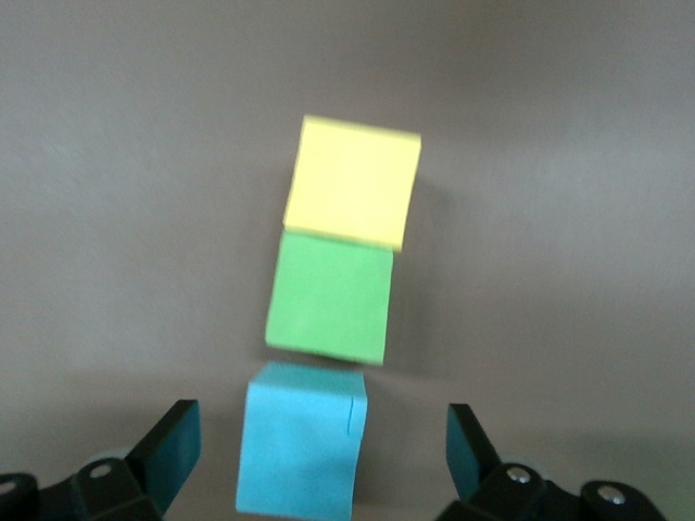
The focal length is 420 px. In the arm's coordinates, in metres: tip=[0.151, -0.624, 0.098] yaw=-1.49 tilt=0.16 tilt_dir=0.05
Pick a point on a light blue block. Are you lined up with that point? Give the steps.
Light blue block: at (305, 417)
Where the gripper would land: (328, 403)
Offset right in the picture: about -0.012 m
Offset up in the picture: about -0.006 m
Picture right, in the arm's axes = (cos(yaw), sin(yaw)) = (cos(-1.49), sin(-1.49)) = (0.081, -0.997)
Picture up, in the arm's axes = (-sin(yaw), cos(yaw)) = (0.997, 0.081)
Move = offset right * picture right + offset up * picture up = -0.012 * (0.081, -0.997) + (-0.006) * (0.997, 0.081) = (-0.007, 0.011) m
Target = tip + move = (0.151, -0.624) + (-0.007, 0.011) = (0.144, -0.613) m
Distance to move = sqrt((-0.007)^2 + 0.011^2) = 0.013 m
Lined up (within 0.02 m)? 0.013 < 0.02, so yes
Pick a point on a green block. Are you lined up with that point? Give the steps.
Green block: at (329, 303)
Where the gripper would land: (328, 403)
Offset right in the picture: about 0.001 m
Offset up in the picture: about 0.047 m
Picture right, in the arm's axes = (cos(yaw), sin(yaw)) = (cos(-1.49), sin(-1.49)) = (0.081, -0.997)
Picture up, in the arm's axes = (-sin(yaw), cos(yaw)) = (0.997, 0.081)
Move = offset right * picture right + offset up * picture up = 0.001 * (0.081, -0.997) + 0.047 * (0.997, 0.081) = (0.047, 0.003) m
Target = tip + move = (0.151, -0.624) + (0.047, 0.003) = (0.198, -0.621) m
Distance to move = sqrt(0.047^2 + 0.003^2) = 0.047 m
Lined up (within 0.02 m)? 0.047 >= 0.02, so no
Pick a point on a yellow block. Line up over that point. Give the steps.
Yellow block: at (355, 168)
Where the gripper would land: (328, 403)
Offset right in the picture: about 0.015 m
Offset up in the picture: about 0.115 m
Picture right, in the arm's axes = (cos(yaw), sin(yaw)) = (cos(-1.49), sin(-1.49)) = (0.081, -0.997)
Picture up, in the arm's axes = (-sin(yaw), cos(yaw)) = (0.997, 0.081)
Move = offset right * picture right + offset up * picture up = 0.015 * (0.081, -0.997) + 0.115 * (0.997, 0.081) = (0.116, -0.006) m
Target = tip + move = (0.151, -0.624) + (0.116, -0.006) = (0.267, -0.630) m
Distance to move = sqrt(0.116^2 + (-0.006)^2) = 0.116 m
Lined up already (within 0.02 m)? 0.116 >= 0.02, so no
